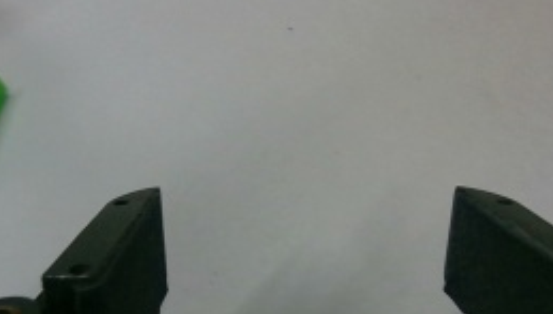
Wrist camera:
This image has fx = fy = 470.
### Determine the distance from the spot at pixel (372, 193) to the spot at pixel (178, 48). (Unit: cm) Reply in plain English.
About 10.7 cm, straight-line.

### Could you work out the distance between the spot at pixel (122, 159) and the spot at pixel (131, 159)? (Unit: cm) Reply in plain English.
Somewhere around 0.3 cm.

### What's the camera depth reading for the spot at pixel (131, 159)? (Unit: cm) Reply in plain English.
Roughly 17.0 cm from the viewpoint.

